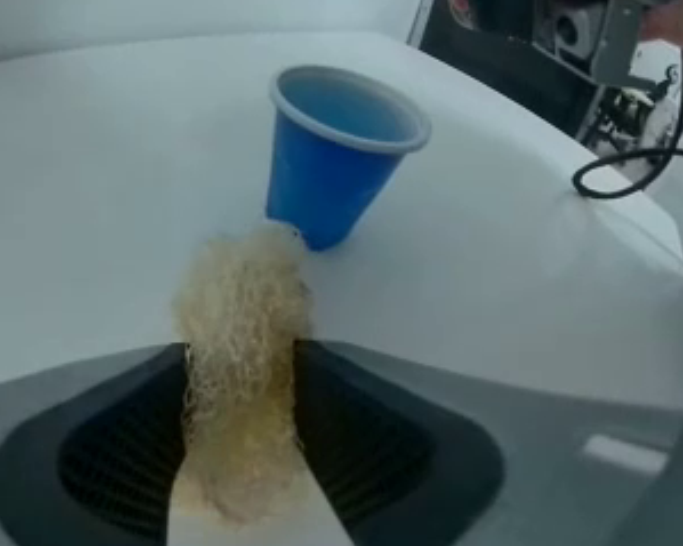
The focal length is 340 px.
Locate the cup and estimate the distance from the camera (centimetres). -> x=339, y=154, 13.4 cm
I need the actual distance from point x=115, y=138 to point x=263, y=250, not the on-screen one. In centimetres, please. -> 17.1 cm or so.
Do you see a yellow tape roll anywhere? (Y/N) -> N.
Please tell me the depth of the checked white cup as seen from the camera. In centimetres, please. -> I can't see the checked white cup here.
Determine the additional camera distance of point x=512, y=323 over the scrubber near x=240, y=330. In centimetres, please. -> 10.9 cm behind.
